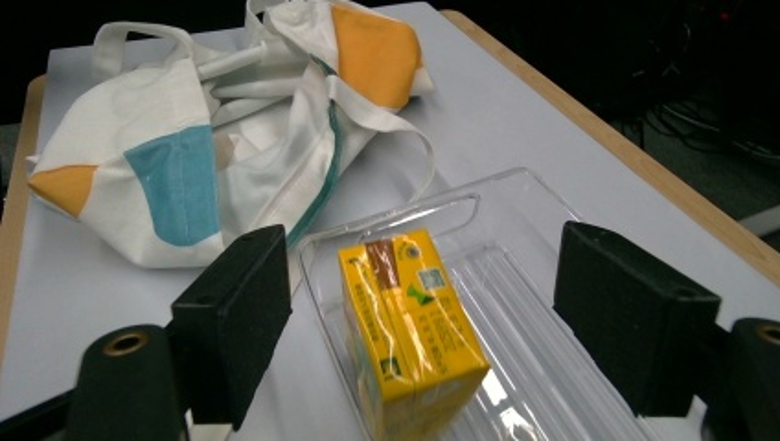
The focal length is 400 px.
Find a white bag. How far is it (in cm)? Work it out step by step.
Pixel: (201, 149)
Endpoints: (37, 163), (406, 104)
Size in the image = √((406 − 37)² + (163 − 104)²) = 374 px
Actual size ≈ 27.7 cm
Depth = focal length × actual size / size in the image = 400 × 27.7 / 374 = 29.6 cm
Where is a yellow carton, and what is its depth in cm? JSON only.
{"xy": [420, 362], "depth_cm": 13.5}
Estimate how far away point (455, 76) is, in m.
0.477
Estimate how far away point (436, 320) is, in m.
0.145
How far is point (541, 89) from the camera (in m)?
0.493
